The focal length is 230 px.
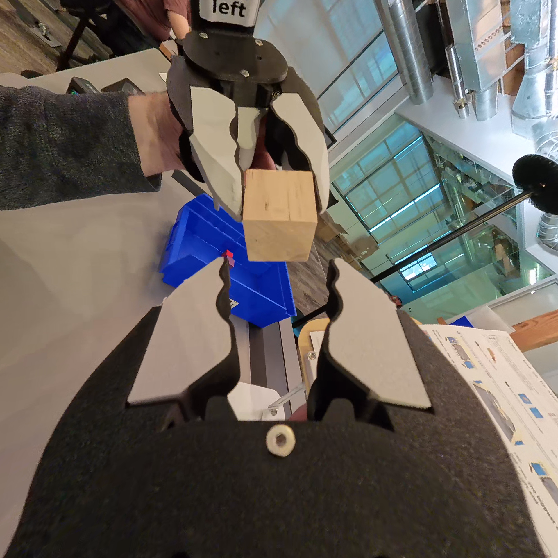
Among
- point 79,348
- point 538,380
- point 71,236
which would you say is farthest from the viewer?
point 538,380

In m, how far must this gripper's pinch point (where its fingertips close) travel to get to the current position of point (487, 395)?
0.415

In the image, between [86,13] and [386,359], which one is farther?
[86,13]

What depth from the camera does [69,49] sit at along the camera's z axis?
4.532ft

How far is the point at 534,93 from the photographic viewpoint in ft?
7.318

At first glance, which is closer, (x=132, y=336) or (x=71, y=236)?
(x=132, y=336)

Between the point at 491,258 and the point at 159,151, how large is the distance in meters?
5.701

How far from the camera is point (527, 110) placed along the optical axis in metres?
2.372

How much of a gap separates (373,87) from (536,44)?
2.972 meters

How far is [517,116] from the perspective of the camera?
8.268ft

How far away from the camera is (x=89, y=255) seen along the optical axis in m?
0.359

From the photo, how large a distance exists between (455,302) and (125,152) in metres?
5.904

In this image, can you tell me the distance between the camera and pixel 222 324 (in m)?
0.082

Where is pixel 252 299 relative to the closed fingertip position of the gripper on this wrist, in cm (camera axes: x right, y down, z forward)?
(-5.7, 5.2, 34.5)

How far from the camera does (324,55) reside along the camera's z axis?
3967mm

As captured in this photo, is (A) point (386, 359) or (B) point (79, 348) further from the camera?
(B) point (79, 348)

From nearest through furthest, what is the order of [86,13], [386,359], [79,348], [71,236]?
[386,359] → [79,348] → [71,236] → [86,13]

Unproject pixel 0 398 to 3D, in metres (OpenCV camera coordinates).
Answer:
(-0.264, 0.114, 0.222)

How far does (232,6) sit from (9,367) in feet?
1.221

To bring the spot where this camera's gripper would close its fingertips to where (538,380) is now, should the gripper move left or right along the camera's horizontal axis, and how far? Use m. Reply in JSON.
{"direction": "right", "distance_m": 0.460}

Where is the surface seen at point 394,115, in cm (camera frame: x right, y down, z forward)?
(219.3, -310.6, 445.6)

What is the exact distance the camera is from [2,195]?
22.1 centimetres

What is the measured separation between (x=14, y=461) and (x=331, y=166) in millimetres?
5538

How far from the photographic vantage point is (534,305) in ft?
9.765

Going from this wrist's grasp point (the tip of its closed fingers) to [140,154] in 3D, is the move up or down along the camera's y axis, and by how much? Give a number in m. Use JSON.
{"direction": "up", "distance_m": 0.112}

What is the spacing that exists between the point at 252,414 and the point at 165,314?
41.4cm

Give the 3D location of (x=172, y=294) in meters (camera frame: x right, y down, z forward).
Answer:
(-0.043, 0.006, 0.095)
